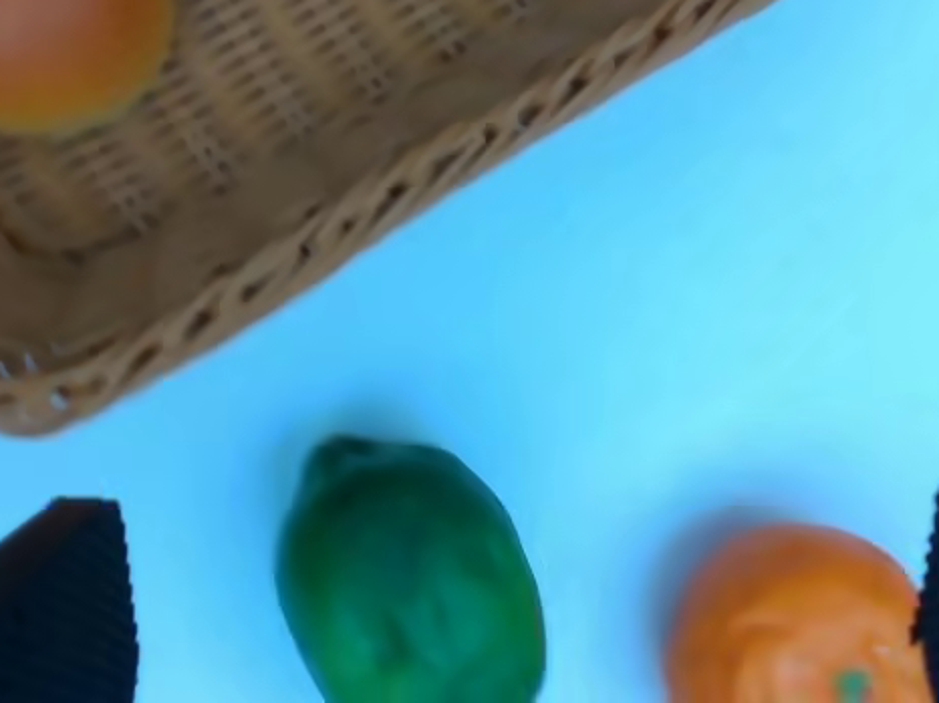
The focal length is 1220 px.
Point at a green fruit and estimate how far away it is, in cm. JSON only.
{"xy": [410, 581], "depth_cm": 27.8}
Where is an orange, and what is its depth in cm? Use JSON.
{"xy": [790, 621], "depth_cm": 30.0}
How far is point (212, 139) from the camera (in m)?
0.315
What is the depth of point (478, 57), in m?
0.322
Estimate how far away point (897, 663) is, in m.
0.300
